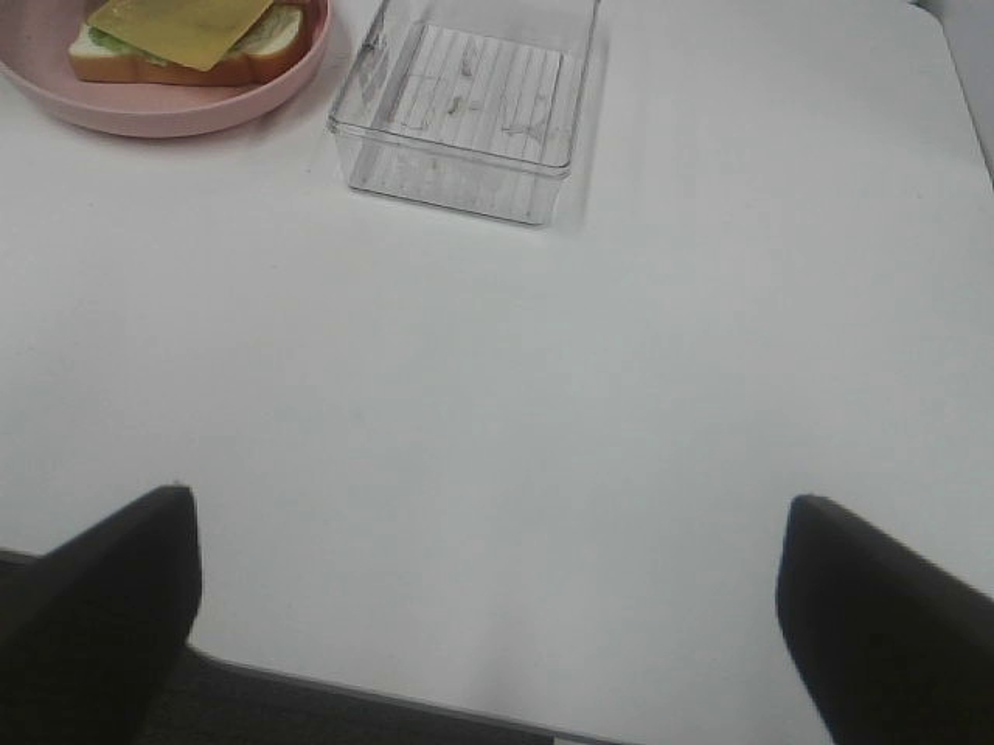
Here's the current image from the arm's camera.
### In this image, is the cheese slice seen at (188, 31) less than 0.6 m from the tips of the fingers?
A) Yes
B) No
A

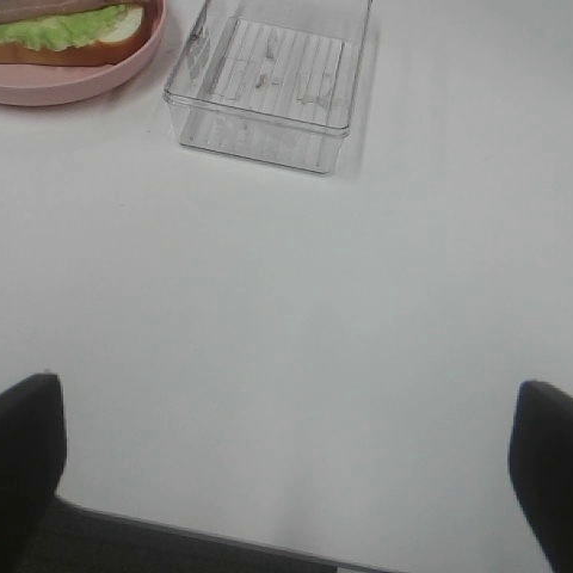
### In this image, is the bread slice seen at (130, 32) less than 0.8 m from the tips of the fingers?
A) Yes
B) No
A

